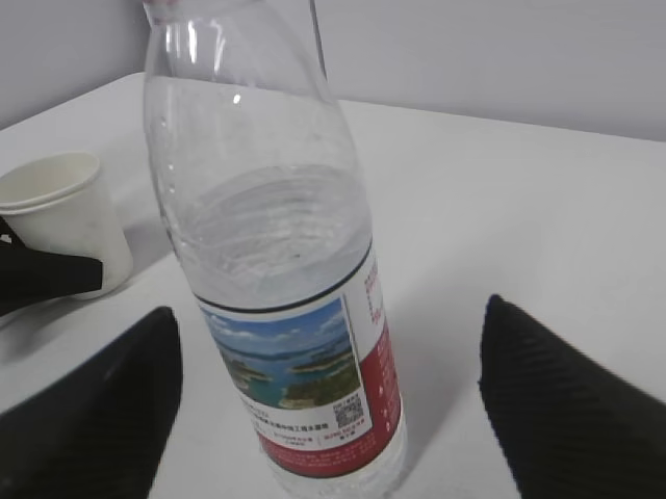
### Where does the cup lie, in centimetres, relative to the point between the gripper's closed fingertips? Use camera axes x right, y down, z forward.
(-17.5, -4.0, 20.4)

### where's the bottle relative to the fingertips? xyz in centimetres, axes x right, y down, z forward
(-1.3, -0.8, 2.7)

